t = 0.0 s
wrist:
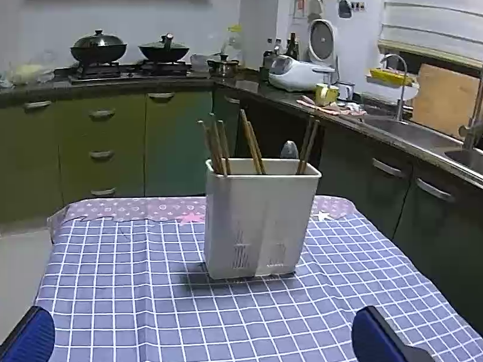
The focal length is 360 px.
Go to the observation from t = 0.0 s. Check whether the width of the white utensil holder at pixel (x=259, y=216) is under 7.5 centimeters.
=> nope
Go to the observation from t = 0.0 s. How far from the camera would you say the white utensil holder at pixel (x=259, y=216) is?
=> 47.0 centimeters
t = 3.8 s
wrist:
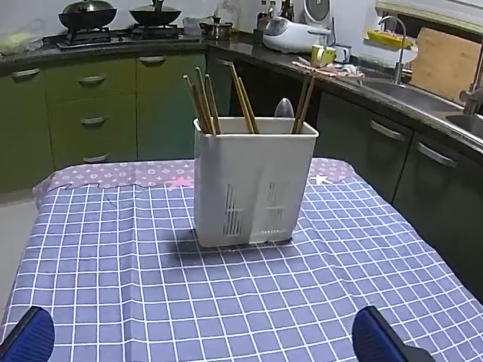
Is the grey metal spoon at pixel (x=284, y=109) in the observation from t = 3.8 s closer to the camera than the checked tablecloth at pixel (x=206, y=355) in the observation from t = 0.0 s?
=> nope
